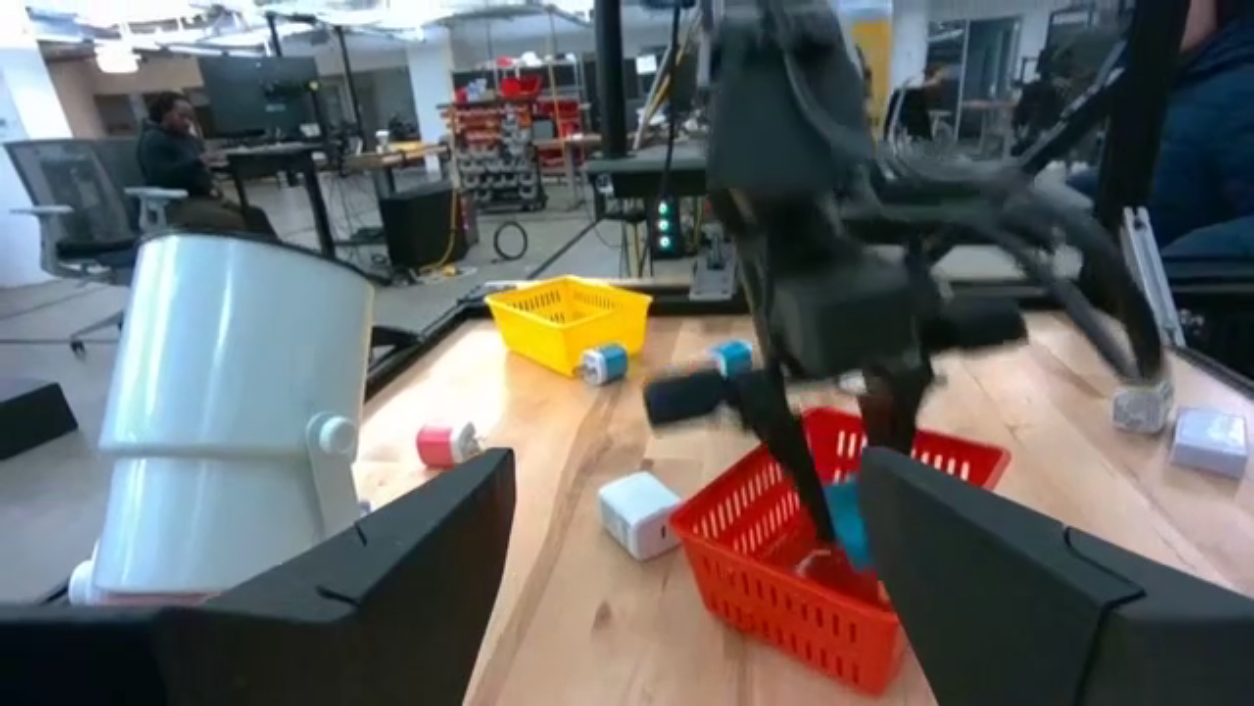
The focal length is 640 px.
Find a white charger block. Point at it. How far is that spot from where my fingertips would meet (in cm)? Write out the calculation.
Where the fingertips would meet: pixel (691, 469), depth ≈ 11.0 cm
White charger block: pixel (637, 501), depth ≈ 36.5 cm
Forward = object depth - fingertip depth = 36.5 - 11.0 = 25.5 cm
Right of the fingertips ≈ -0.7 cm
Down from the fingertips ≈ 6.3 cm
Total distance = sqrt(forward^2 + right^2 + down^2) = sqrt(25.5^2 + (-0.7)^2 + 6.3^2) = 26.3 cm
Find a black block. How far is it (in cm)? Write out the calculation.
Position in the image: (36, 418)
Edges: (39, 381), (39, 446)
Size in the image = 446 - 381 = 65 px
Actual size ≈ 25.6 cm
Distance = focal length * actual size / size in the image = 640 * 25.6 / 65 = 252.1 cm
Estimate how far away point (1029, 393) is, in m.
0.510
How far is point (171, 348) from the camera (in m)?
0.262
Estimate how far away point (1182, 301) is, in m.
0.655
